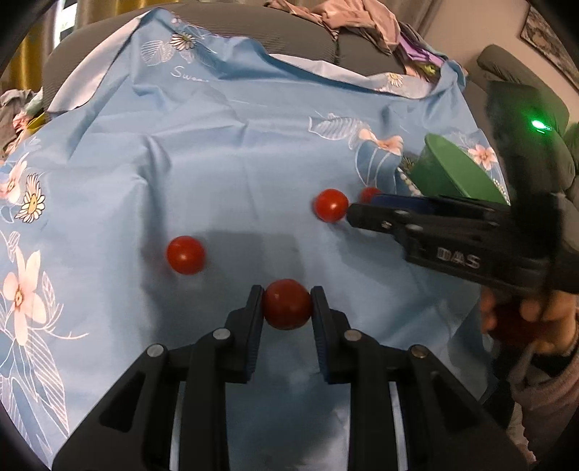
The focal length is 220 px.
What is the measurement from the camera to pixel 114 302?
4.42 inches

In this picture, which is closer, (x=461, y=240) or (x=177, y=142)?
(x=461, y=240)

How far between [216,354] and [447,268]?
104mm

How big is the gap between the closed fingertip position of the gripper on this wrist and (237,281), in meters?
0.045

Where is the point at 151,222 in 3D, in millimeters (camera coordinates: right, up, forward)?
(-102, 11, 140)

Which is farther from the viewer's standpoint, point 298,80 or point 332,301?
point 298,80

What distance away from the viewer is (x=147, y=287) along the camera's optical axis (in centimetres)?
10.6

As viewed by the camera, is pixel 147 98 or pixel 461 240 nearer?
pixel 461 240

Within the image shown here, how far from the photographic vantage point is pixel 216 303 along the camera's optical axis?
0.465 ft

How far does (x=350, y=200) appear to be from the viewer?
0.235 meters

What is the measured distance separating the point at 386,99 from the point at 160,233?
2.115ft

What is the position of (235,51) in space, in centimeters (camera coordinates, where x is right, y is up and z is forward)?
(-11.2, 37.8, 32.6)

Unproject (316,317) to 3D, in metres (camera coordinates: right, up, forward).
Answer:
(0.012, -0.036, 0.096)

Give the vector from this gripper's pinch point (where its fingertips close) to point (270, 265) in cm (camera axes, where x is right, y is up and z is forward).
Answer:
(-1.5, 1.3, 3.9)

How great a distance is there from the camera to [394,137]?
31.6 centimetres

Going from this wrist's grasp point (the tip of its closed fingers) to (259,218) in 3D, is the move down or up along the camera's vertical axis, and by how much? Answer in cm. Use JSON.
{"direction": "up", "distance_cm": 5.1}

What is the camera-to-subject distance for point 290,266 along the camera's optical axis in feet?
0.568

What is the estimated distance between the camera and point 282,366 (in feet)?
0.418

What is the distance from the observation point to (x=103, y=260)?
0.123 m

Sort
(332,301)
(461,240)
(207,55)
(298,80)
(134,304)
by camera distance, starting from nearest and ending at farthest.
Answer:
(461,240) → (134,304) → (332,301) → (207,55) → (298,80)

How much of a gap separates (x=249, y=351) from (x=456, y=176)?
427mm

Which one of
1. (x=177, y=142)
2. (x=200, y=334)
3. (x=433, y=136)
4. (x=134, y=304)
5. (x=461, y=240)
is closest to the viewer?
(x=461, y=240)

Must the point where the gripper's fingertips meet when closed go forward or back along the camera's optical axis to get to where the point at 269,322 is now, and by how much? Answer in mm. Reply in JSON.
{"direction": "back", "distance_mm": 23}

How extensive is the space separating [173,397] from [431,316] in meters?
0.183

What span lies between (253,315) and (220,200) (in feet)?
0.428

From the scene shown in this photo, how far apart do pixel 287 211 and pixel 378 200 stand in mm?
83

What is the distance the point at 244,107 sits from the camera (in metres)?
0.285
